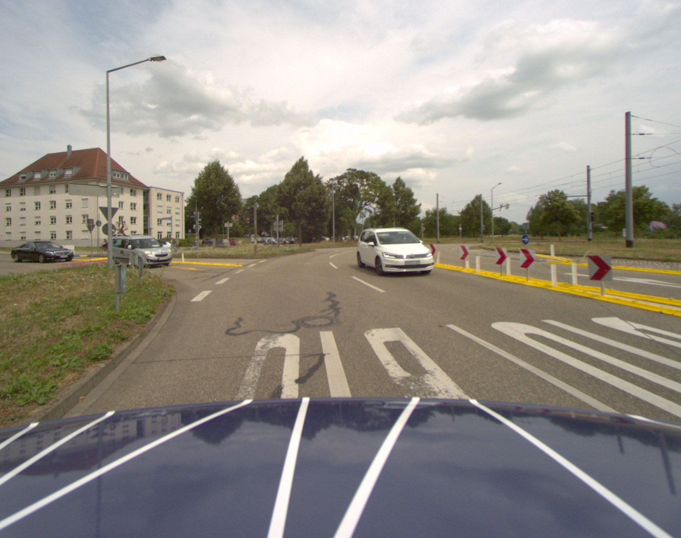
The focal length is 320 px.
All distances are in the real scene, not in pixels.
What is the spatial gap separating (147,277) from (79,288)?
1.98m

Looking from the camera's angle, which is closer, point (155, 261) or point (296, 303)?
point (296, 303)

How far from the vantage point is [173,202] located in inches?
2685

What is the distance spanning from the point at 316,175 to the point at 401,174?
65.2 ft

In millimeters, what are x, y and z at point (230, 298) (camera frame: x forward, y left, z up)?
(8491, 2979, -779)

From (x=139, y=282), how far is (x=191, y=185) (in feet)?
122

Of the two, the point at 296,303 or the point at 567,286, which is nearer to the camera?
the point at 296,303

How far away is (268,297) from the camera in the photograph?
28.1ft

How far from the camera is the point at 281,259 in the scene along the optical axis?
2155cm

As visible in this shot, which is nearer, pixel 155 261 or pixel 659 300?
pixel 659 300

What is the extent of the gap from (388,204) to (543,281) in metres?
44.6

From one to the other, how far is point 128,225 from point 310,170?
3916cm

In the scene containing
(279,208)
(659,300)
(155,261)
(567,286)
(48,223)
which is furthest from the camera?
(48,223)

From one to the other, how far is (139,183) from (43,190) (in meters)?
15.5

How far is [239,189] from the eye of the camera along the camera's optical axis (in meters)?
41.7

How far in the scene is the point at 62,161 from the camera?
5384 cm

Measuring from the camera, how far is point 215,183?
3894cm

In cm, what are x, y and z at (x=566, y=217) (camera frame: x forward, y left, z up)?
(6228, -3996, 943)

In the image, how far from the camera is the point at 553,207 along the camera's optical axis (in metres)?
60.4

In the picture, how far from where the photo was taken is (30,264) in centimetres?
2094

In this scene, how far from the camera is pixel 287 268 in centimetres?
1590

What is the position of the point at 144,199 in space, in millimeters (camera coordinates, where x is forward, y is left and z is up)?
(59696, 39236, 13751)

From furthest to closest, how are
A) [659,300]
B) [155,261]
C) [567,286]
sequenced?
[155,261] > [567,286] > [659,300]
